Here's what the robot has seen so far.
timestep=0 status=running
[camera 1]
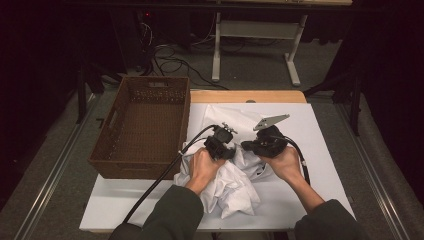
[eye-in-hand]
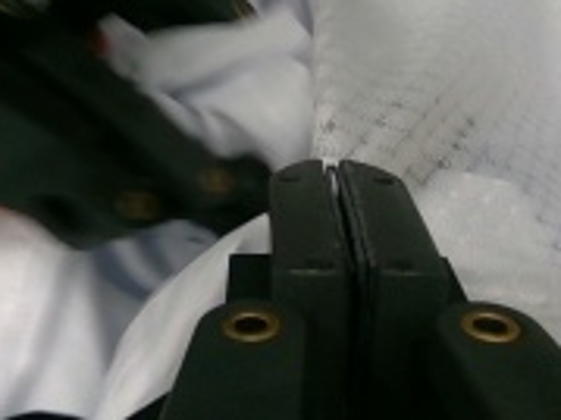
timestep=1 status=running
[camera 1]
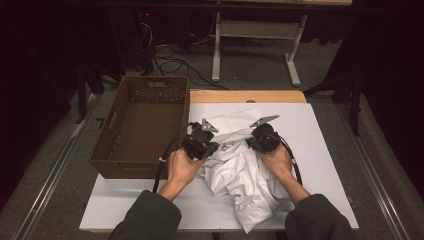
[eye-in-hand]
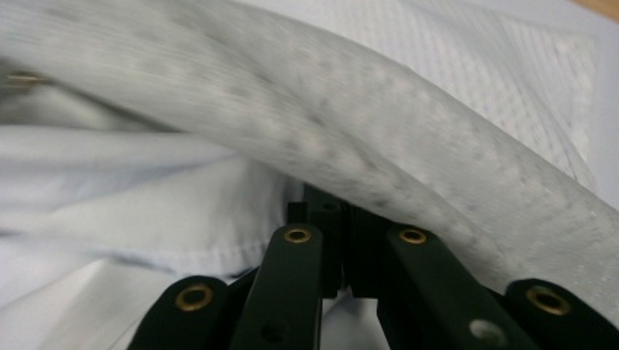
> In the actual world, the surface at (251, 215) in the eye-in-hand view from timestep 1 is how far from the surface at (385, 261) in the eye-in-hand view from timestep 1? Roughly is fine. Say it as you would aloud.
seven centimetres
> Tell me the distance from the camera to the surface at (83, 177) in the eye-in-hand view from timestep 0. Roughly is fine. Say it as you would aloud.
twelve centimetres
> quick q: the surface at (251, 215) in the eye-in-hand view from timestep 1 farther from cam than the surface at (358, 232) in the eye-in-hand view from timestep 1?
yes
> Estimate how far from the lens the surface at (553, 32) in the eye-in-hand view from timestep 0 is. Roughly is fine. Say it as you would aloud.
twenty-seven centimetres
